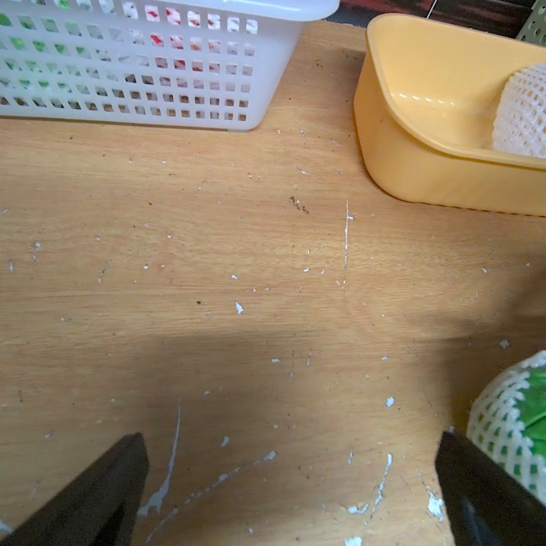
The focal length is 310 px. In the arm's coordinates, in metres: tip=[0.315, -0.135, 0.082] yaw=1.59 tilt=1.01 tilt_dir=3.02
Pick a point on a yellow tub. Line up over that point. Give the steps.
Yellow tub: pixel (437, 69)
Spot straight below the gripper: (254, 455)
Offset right in the picture ~ 0.156 m
Offset up in the picture ~ 0.311 m
Picture right, in the arm's axes = (cos(yaw), sin(yaw)) = (cos(1.59), sin(1.59)) = (-0.019, 1.000)
Picture up, in the arm's axes = (-sin(yaw), cos(yaw)) = (-1.000, -0.019)
Move = offset right * picture right + offset up * picture up = 0.156 * (-0.019, 1.000) + 0.311 * (-1.000, -0.019) = (-0.314, 0.150) m
New position = tip + move = (0.315, -0.135) + (-0.314, 0.150) = (0.001, 0.015) m
Length of the move = sqrt((-0.314)**2 + 0.150**2) = 0.348 m
Lined up before the move (within 0.02 m)? 0.348 >= 0.02, so no
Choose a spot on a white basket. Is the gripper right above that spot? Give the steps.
White basket: pixel (158, 63)
Spot straight below the gripper: (254, 455)
Offset right in the picture ~ -0.078 m
Offset up in the picture ~ 0.197 m
Picture right, in the arm's axes = (cos(yaw), sin(yaw)) = (cos(1.59), sin(1.59)) = (-0.019, 1.000)
Picture up, in the arm's axes = (-sin(yaw), cos(yaw)) = (-1.000, -0.019)
Move = offset right * picture right + offset up * picture up = -0.078 * (-0.019, 1.000) + 0.197 * (-1.000, -0.019) = (-0.196, -0.082) m
New position = tip + move = (0.315, -0.135) + (-0.196, -0.082) = (0.119, -0.217) m
Length of the move = sqrt((-0.196)**2 + (-0.082)**2) = 0.212 m
Lined up (within 0.02 m)? 0.212 >= 0.02, so no
